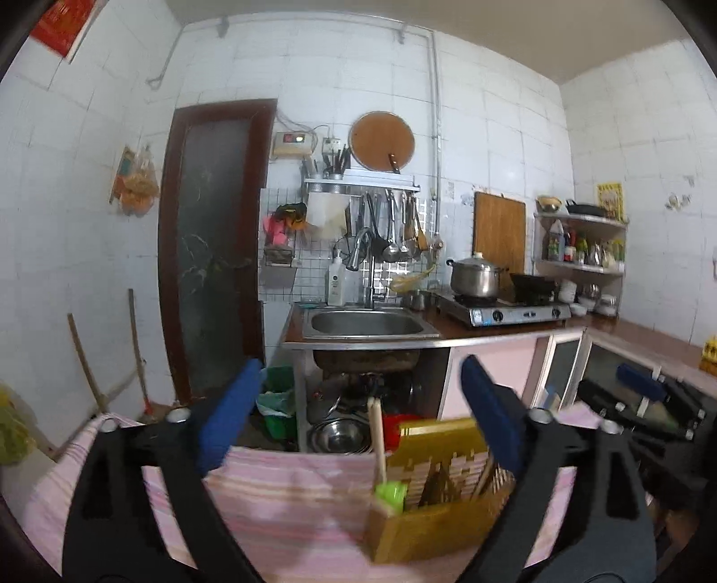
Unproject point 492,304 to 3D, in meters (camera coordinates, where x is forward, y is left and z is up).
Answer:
(1.172, -0.620, -0.089)

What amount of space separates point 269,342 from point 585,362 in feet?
5.879

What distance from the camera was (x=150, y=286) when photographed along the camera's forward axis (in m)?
1.319

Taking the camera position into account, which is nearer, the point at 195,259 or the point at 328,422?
the point at 328,422

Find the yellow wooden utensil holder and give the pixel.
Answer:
[430,507]

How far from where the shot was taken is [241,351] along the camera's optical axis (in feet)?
4.842

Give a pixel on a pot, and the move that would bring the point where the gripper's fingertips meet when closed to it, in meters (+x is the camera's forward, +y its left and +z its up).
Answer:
[475,276], offset (1.036, -0.529, 0.076)

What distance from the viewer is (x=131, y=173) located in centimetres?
107.2

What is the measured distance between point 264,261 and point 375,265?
22.79 inches

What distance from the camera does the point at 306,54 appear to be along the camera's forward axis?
1229mm

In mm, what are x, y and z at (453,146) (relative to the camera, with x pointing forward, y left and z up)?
(1459, -577, 840)

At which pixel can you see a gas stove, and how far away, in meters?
(502, 310), 1.103 meters

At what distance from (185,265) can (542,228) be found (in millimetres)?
2325

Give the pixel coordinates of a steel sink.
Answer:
(365, 323)

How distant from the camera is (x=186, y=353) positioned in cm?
143.6

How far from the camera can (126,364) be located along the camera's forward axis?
1181 millimetres

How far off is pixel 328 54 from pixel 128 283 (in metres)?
1.869

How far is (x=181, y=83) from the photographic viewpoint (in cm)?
112.4

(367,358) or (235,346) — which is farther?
(235,346)

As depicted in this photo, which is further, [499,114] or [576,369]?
[499,114]

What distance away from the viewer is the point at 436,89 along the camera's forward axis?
1374 millimetres

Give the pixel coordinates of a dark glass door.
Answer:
[211,242]
